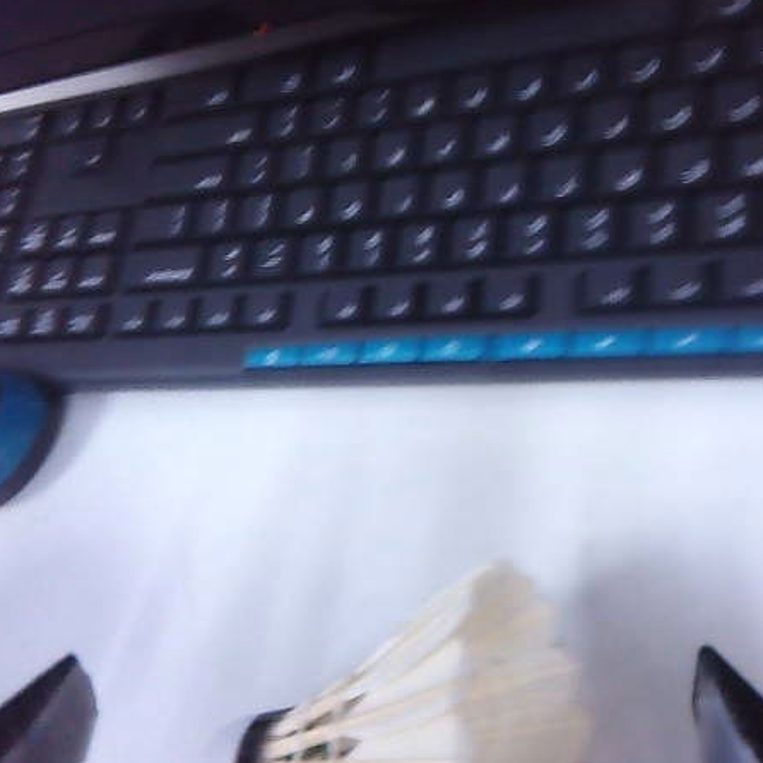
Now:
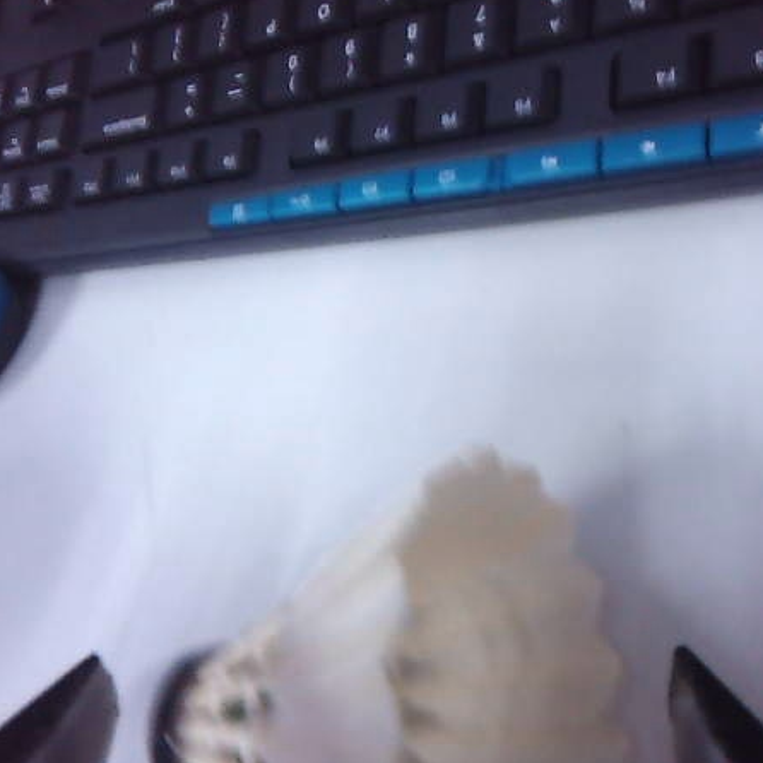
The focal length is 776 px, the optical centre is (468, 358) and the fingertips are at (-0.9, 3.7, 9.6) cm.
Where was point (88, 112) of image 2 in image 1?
[129, 259]
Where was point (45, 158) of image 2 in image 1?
[88, 293]
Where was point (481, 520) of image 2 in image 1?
[510, 611]
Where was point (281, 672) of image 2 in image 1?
[358, 721]
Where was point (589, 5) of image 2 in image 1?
[559, 236]
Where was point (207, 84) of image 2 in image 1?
[249, 252]
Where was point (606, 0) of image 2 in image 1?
[573, 234]
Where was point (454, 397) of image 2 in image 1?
[454, 515]
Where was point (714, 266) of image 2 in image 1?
[652, 428]
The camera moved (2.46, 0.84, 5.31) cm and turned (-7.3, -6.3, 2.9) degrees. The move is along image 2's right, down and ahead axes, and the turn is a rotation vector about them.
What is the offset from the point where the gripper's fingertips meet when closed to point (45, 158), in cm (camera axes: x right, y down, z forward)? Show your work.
Match in image 1: (88, 293)
Lens distortion: small
Without the rotation = (88, 293) rotated by (7.3, 6.3, -2.9) degrees = (178, 214)
Parallax in x = 178 - 45 = 133 px
Pixels from centre = 178 - 468 = -290 px
Depth = (focal length × move right - pixels from centre × move ahead) / parallax = (776 × 2.46 - (-290) × 5.31) / 133 = (1908.96 - (-1539.9)) / 133 = 3448.86 / 133 = 25.9 cm
Right of the camera = (x - centre x) × depth / focal length = (45 - 468) × 25.9 / 776 = -14.1 cm
Down from the camera = (y - centre y) × depth / focal length = (158 - 358) × 25.9 / 776 = -6.7 cm
From the fingertips = (right, down, depth) - fingertips = (-14.1, -6.7, 25.9) - (-0.9, 3.7, 9.6) = (-13.2, -10.4, 16.3) cm
Is that point where the fingertips would close? no
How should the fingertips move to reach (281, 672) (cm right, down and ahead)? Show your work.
Match in image 1: (358, 721)
Lens distortion: small
Without the rotation = (358, 721) rotated by (7.3, 6.3, -2.9) degrees = (462, 607)
Parallax in x = 462 - 281 = 181 px
Pixels from centre = 462 - 468 = -6 px
Depth = (focal length × move right - pixels from centre × move ahead) / parallax = (776 × 2.46 - (-6) × 5.31) / 181 = (1908.96 - (-31.86)) / 181 = 1940.82 / 181 = 10.7 cm
Right of the camera = (x - centre x) × depth / focal length = (281 - 468) × 10.7 / 776 = -2.6 cm
Down from the camera = (y - centre y) × depth / focal length = (672 - 358) × 10.7 / 776 = 4.3 cm
From the fingertips = (right, down, depth) - fingertips = (-2.6, 4.3, 10.7) - (-0.9, 3.7, 9.6) = (-1.7, 0.6, 1.1) cm
Is that point where the fingertips would close? maybe
